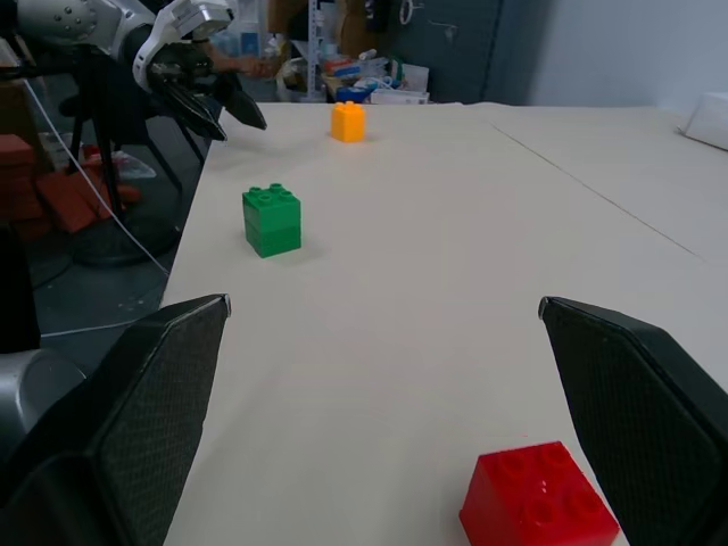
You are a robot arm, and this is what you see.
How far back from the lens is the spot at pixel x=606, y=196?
The spot at pixel x=606, y=196 lies at roughly 0.441 meters from the camera.
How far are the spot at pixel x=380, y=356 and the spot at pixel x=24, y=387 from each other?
Measured in 3D, the distance from the spot at pixel x=380, y=356 to the spot at pixel x=24, y=387 is 0.237 meters.
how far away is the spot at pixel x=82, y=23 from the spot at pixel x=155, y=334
As the crow flies, the spot at pixel x=155, y=334 to the spot at pixel x=82, y=23 is 0.480 meters.
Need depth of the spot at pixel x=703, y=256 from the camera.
Judging by eye, the spot at pixel x=703, y=256 is 0.347 meters from the camera.
